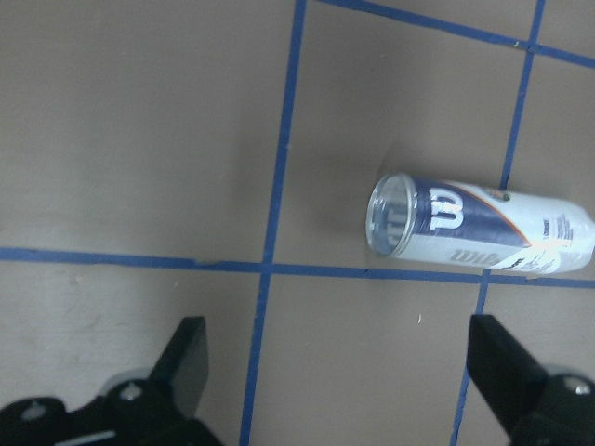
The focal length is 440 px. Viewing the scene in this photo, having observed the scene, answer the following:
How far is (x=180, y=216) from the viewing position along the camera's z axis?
370mm

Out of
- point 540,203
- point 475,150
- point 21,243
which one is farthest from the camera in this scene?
point 475,150

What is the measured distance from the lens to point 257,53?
1.202 feet

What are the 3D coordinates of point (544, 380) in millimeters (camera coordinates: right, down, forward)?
(59, 40, 108)

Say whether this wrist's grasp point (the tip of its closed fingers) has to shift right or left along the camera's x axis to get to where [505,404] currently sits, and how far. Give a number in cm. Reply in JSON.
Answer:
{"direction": "right", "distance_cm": 4.3}

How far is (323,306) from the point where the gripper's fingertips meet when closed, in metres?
0.265

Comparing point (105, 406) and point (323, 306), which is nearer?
point (105, 406)

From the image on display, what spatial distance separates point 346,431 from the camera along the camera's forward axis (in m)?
0.449

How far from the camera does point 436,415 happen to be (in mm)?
479

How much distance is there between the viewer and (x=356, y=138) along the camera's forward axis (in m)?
0.403

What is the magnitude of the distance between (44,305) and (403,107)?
14.03 inches

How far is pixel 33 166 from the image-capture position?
334 mm

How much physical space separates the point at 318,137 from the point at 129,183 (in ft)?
0.545

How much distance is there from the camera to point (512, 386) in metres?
0.112

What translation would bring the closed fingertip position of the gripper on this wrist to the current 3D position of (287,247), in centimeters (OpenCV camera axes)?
(-2.7, -1.5, 24.2)

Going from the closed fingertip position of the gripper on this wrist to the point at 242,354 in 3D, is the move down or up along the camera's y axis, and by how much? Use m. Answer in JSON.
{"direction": "down", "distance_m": 0.085}

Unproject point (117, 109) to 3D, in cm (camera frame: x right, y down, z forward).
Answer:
(-14.9, -8.9, 34.4)

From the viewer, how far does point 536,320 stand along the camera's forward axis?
1.633 ft

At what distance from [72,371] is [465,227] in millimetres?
351

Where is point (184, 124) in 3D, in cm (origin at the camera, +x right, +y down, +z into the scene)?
(-10.0, -8.0, 36.0)

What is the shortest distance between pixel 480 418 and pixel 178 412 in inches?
19.15

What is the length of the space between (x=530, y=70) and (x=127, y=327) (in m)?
0.459

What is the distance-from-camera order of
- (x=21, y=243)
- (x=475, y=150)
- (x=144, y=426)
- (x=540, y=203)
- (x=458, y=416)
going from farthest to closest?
1. (x=458, y=416)
2. (x=475, y=150)
3. (x=540, y=203)
4. (x=21, y=243)
5. (x=144, y=426)

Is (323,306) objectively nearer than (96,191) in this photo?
No

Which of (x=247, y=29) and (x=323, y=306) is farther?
(x=323, y=306)

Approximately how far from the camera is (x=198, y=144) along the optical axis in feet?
1.198

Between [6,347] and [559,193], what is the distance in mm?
552
